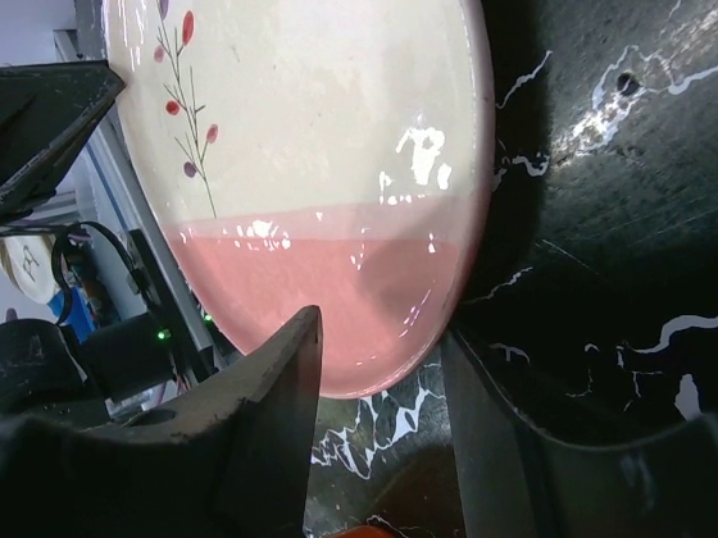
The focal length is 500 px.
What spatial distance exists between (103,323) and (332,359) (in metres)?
0.605

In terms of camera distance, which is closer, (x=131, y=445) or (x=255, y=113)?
(x=131, y=445)

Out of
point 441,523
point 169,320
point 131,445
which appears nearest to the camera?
point 131,445

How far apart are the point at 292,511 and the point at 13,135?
8.73 inches

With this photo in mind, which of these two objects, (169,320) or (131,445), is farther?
(169,320)

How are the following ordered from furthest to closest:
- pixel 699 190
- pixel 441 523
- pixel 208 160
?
1. pixel 208 160
2. pixel 441 523
3. pixel 699 190

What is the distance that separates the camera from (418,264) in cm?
13.7

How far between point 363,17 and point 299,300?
0.106 metres

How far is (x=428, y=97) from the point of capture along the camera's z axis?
0.116m

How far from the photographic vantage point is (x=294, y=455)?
0.372 ft

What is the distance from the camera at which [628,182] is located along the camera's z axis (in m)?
0.094

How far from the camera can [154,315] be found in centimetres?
42.9

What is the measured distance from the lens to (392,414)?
196 millimetres

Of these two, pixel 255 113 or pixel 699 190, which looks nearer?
pixel 699 190

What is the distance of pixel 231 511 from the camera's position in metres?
0.070

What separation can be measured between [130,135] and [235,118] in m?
0.097

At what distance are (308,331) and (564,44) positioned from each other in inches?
3.44

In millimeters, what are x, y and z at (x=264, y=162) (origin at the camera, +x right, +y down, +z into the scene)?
(-34, -39, 185)

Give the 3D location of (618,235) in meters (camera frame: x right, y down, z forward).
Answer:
(0.053, -0.007, 0.099)

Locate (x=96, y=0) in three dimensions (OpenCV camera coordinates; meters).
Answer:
(-0.177, -0.181, 0.340)

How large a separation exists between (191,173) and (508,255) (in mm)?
164

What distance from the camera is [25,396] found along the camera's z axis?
13.45 inches

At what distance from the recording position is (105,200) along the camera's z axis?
51.0 cm
